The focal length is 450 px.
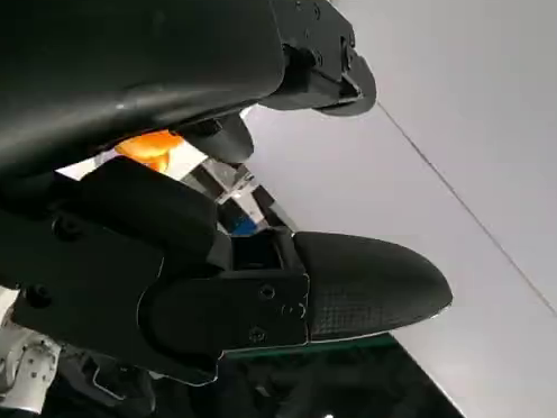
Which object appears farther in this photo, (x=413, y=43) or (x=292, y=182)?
(x=292, y=182)

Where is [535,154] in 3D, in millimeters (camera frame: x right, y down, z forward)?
(293, -63, 493)

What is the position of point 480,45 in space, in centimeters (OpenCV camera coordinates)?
(21.8, -17.8, 46.7)

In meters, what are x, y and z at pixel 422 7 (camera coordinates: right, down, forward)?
(0.161, -0.226, 0.481)

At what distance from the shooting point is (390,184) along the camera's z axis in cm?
63.9

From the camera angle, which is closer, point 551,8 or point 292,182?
point 551,8

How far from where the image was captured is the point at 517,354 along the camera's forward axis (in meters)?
0.665

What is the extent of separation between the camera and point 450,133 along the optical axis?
54.0cm

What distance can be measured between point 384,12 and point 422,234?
315 millimetres

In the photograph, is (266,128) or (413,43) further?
(266,128)

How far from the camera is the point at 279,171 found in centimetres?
76.3

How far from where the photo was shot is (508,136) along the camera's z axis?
1.638ft

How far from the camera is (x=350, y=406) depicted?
3033mm

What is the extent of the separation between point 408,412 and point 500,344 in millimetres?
2469

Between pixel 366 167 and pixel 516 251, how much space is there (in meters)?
0.230

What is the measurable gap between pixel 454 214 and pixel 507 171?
0.099 metres

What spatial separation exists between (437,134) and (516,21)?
157 millimetres

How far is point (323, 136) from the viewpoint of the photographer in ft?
2.186

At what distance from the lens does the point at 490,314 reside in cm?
65.3

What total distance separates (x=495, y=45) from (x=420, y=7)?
0.304ft

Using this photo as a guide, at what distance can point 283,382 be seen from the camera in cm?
322.6
